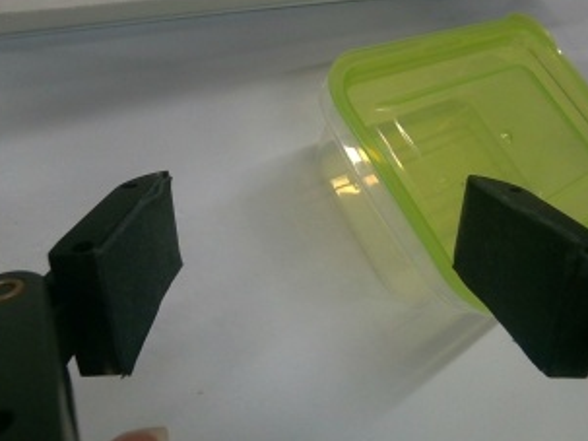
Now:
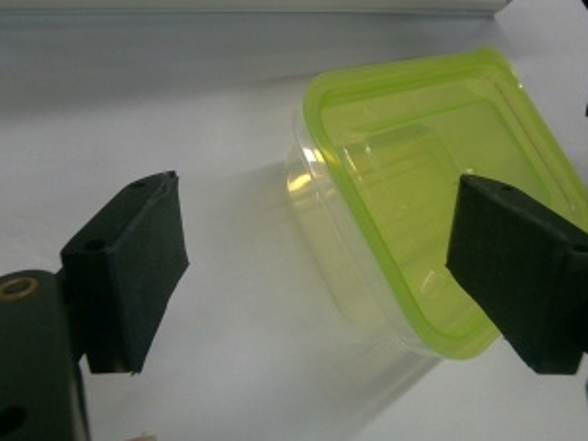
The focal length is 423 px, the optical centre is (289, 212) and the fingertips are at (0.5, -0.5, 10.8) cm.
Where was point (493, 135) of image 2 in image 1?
[531, 100]
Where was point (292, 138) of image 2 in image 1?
[322, 120]
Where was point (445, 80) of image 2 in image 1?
[475, 50]
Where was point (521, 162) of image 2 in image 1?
[563, 127]
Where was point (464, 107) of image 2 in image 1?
[497, 75]
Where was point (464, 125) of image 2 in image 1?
[499, 94]
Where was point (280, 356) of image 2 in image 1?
[320, 327]
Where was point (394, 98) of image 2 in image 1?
[423, 71]
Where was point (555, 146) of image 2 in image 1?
out of view
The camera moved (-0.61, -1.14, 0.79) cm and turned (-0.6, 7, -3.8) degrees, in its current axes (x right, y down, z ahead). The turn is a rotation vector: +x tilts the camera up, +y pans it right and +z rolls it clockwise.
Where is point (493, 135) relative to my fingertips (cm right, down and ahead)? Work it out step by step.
Same point in image 1: (531, 100)
Lens distortion: small
Without the rotation = (531, 100) rotated by (0.6, -7, 3.8) degrees = (474, 116)
Shift in x = 474 - 493 = -19 px
Pixels from centre = 474 - 289 = 185 px
Depth = (focal length × move right - pixels from centre × move ahead) / shift = (423 × (-0.61) - 185 × 0.79) / (-19) = (-258.03 - 146.15) / (-19) = -404.18 / (-19) = 21.3 cm
Right of the camera = (x - centre x) × depth / focal length = (493 - 289) × 21.3 / 423 = 10.3 cm
Down from the camera = (y - centre y) × depth / focal length = (135 - 212) × 21.3 / 423 = -3.9 cm
From the fingertips = (right, down, depth) - fingertips = (10.3, -3.9, 21.3) - (0.5, -0.5, 10.8) = (9.8, -3.4, 10.5) cm
Between the fingers? no
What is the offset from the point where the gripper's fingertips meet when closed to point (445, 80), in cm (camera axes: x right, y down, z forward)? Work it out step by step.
Same point in image 1: (475, 50)
Lens distortion: small
Without the rotation = (475, 50) rotated by (0.6, -7, 3.8) degrees = (427, 63)
Shift in x = 427 - 445 = -18 px
Pixels from centre = 427 - 289 = 138 px
Depth = (focal length × move right - pixels from centre × move ahead) / shift = (423 × (-0.61) - 138 × 0.79) / (-18) = (-258.03 - 109.02) / (-18) = -367.05 / (-18) = 20.4 cm
Right of the camera = (x - centre x) × depth / focal length = (445 - 289) × 20.4 / 423 = 7.5 cm
Down from the camera = (y - centre y) × depth / focal length = (80 - 212) × 20.4 / 423 = -6.4 cm
From the fingertips = (right, down, depth) - fingertips = (7.5, -6.4, 20.4) - (0.5, -0.5, 10.8) = (7.0, -5.9, 9.6) cm
Between the fingers? no
